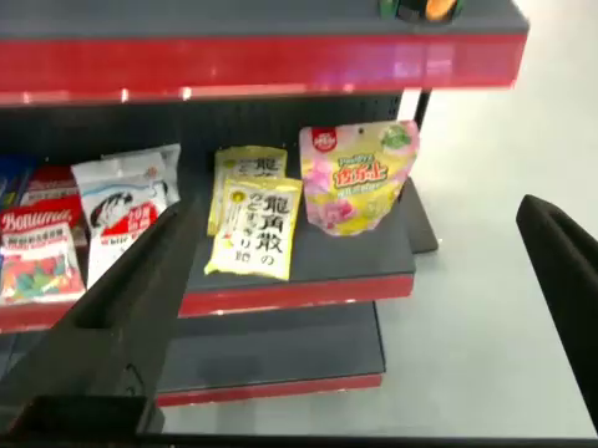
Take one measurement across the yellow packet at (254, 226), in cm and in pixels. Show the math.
Real size ≈ 11.8 cm
Opposite edges: (220, 221), (293, 232)
Apparent size = √((293 - 220)² + (232 - 221)²) = 74 px
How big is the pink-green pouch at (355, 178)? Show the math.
Real size ≈ 16.2 cm
Opposite edges: (302, 184), (409, 174)
Apparent size = √((409 - 302)² + (184 - 174)²) = 107 px
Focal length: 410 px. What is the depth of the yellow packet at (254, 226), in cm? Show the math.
Depth = focal length · real size / apparent size = 410 · 11.8 / 74 = 65.4 cm
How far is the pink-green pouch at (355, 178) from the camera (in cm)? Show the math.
Depth = focal length · real size / apparent size = 410 · 16.2 / 107 = 62.1 cm
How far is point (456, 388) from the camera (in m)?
1.08
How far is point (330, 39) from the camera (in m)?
0.29
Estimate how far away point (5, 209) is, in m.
0.66
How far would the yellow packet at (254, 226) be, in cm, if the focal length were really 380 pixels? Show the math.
Depth = focal length · real size / apparent size = 380 · 11.8 / 74 = 60.6 cm
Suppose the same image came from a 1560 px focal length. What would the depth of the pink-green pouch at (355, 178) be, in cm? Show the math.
Depth = focal length · real size / apparent size = 1560 · 16.2 / 107 = 236.2 cm
